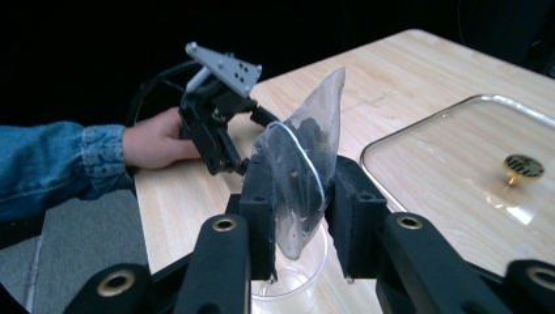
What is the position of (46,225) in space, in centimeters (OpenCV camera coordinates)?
(-94.1, 28.2, 115.2)

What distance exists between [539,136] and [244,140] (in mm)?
372

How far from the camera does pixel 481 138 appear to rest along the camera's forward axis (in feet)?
1.166

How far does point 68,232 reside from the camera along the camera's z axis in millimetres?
1116

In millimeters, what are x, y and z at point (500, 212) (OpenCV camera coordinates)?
(223, 56, 281)

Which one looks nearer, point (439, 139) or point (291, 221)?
point (291, 221)

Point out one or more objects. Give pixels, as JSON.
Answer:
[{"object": "clear plastic cup", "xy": [292, 278]}, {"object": "small clear sachet", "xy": [301, 162]}]

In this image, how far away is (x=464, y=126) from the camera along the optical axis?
37.2 centimetres

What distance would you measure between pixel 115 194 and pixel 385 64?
1.199 meters

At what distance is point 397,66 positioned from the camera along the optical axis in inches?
19.62

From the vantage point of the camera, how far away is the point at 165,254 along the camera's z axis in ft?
0.960

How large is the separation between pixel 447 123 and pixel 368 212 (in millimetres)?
373

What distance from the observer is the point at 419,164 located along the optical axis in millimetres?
336

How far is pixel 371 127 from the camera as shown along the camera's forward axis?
0.393 m

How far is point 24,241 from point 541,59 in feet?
7.829

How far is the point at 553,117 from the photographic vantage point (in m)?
0.367

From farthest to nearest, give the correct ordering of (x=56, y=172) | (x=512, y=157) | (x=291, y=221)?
1. (x=56, y=172)
2. (x=512, y=157)
3. (x=291, y=221)

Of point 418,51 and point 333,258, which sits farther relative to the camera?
point 418,51
